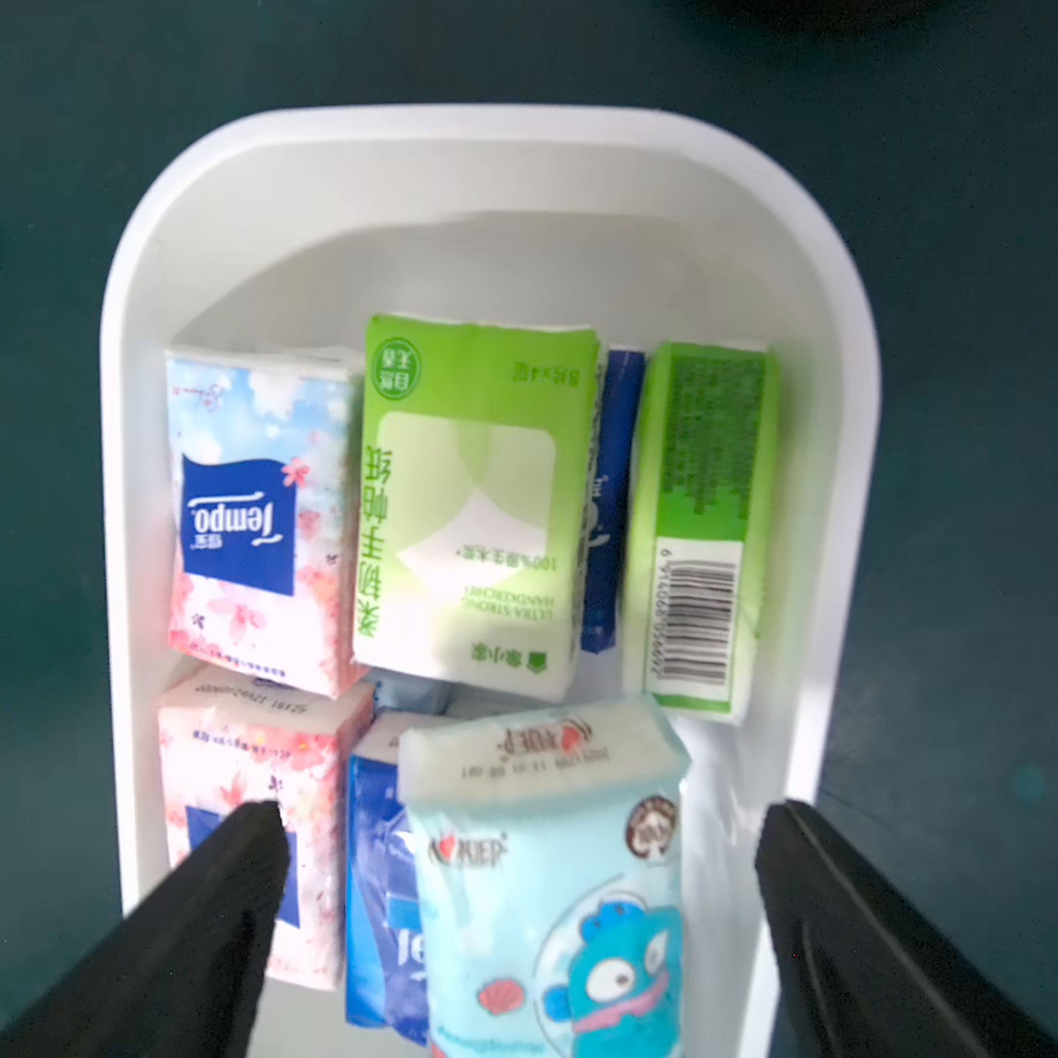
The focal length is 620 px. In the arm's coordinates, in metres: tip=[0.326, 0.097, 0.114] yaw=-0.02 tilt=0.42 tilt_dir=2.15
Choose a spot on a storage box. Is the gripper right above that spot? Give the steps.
Storage box: pixel (468, 138)
Going straight down, the gripper lands at: (562, 746)
Error right in the picture ≈ -0.023 m
Error up in the picture ≈ 0.116 m
Picture right, in the arm's axes = (cos(yaw), sin(yaw)) = (cos(-0.02), sin(-0.02)) = (1.000, -0.020)
Picture up, in the arm's axes = (-sin(yaw), cos(yaw)) = (0.020, 1.000)
Move = error right × picture right + error up × picture up = -0.023 × (1.000, -0.020) + 0.116 × (0.020, 1.000) = (-0.021, 0.116) m
Goal = tip + move = (0.326, 0.097) + (-0.021, 0.116) = (0.305, 0.213) m
Distance to move = √((-0.021)² + 0.116²) = 0.118 m
Lined up (within 0.02 m)? 0.118 ≥ 0.02, so no
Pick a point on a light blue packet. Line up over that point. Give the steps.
Light blue packet: pixel (551, 890)
Going straight down, the gripper lands at: (562, 746)
Error right in the picture ≈ -0.001 m
Error up in the picture ≈ -0.022 m
Picture right, in the arm's axes = (cos(yaw), sin(yaw)) = (cos(-0.02), sin(-0.02)) = (1.000, -0.020)
Picture up, in the arm's axes = (-sin(yaw), cos(yaw)) = (0.020, 1.000)
Move = error right × picture right + error up × picture up = -0.001 × (1.000, -0.020) + (-0.022) × (0.020, 1.000) = (-0.001, -0.022) m
Goal = tip + move = (0.326, 0.097) + (-0.001, -0.022) = (0.325, 0.075) m
Distance to move = √((-0.001)² + (-0.022)²) = 0.022 m
Lined up to begin with (within 0.02 m)? 0.022 ≥ 0.02, so no
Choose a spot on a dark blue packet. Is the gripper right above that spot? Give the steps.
Dark blue packet: pixel (615, 491)
Going straight down, the gripper lands at: (562, 746)
Error right in the picture ≈ 0.007 m
Error up in the picture ≈ 0.047 m
Picture right, in the arm's axes = (cos(yaw), sin(yaw)) = (cos(-0.02), sin(-0.02)) = (1.000, -0.020)
Picture up, in the arm's axes = (-sin(yaw), cos(yaw)) = (0.020, 1.000)
Move = error right × picture right + error up × picture up = 0.007 × (1.000, -0.020) + 0.047 × (0.020, 1.000) = (0.008, 0.047) m
Goal = tip + move = (0.326, 0.097) + (0.008, 0.047) = (0.334, 0.144) m
Distance to move = √(0.008² + 0.047²) = 0.048 m
Lined up (within 0.02 m)? 0.048 ≥ 0.02, so no
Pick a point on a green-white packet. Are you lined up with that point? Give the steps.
Green-white packet: pixel (477, 500)
Going straight down, the gripper lands at: (562, 746)
Error right in the picture ≈ -0.022 m
Error up in the picture ≈ 0.046 m
Picture right, in the arm's axes = (cos(yaw), sin(yaw)) = (cos(-0.02), sin(-0.02)) = (1.000, -0.020)
Picture up, in the arm's axes = (-sin(yaw), cos(yaw)) = (0.020, 1.000)
Move = error right × picture right + error up × picture up = -0.022 × (1.000, -0.020) + 0.046 × (0.020, 1.000) = (-0.021, 0.046) m
Goal = tip + move = (0.326, 0.097) + (-0.021, 0.046) = (0.305, 0.143) m
Distance to move = √((-0.021)² + 0.046²) = 0.051 m
Lined up (within 0.02 m)? 0.051 ≥ 0.02, so no
